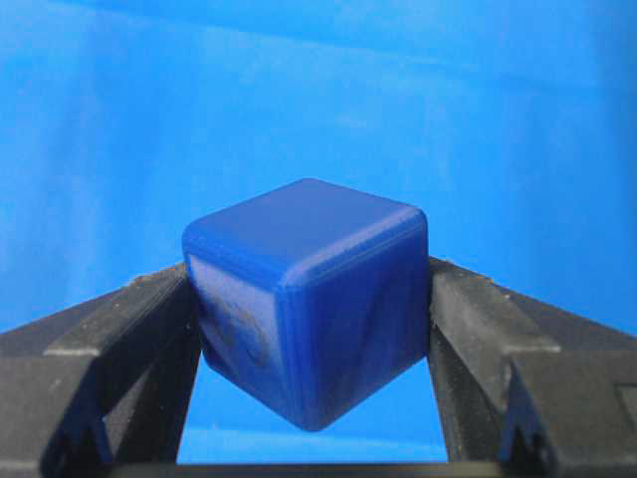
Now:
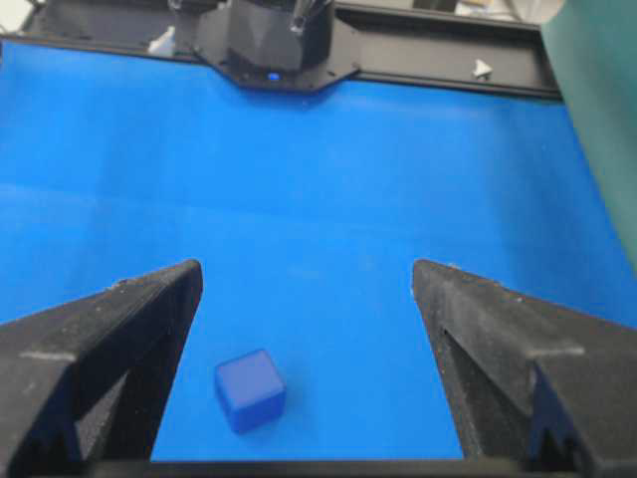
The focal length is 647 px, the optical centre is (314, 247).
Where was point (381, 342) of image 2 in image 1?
[452, 215]
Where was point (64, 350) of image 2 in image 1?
on the gripper
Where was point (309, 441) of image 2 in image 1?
hidden
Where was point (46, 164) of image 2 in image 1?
out of view
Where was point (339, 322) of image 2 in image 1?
[401, 187]
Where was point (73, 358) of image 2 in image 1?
on the gripper
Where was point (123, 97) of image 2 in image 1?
out of view
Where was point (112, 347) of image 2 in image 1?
on the gripper
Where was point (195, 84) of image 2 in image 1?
out of view
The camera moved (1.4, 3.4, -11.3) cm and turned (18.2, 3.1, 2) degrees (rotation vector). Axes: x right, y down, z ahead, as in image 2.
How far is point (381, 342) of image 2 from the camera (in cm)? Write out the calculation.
Same point in image 1: (452, 215)
Lens distortion: small
Corrected for the turn = (452, 215) rotated by (-18.2, -3.1, -2) degrees = (422, 420)
Parallax in y = 420 - 342 = 78 px
Pixels from centre = 420 - 247 = 173 px
Depth = (focal length * move down - pixels from centre * move ahead) / parallax = (647 * 3.4 - 173 * (-11.3)) / 78 = (2199.8 - (-1954.9)) / 78 = 4154.7 / 78 = 53.3 cm
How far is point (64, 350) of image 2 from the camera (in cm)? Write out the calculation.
Same point in image 1: it moves with the camera, so can't triangulate
Depth ~ 9.2 cm
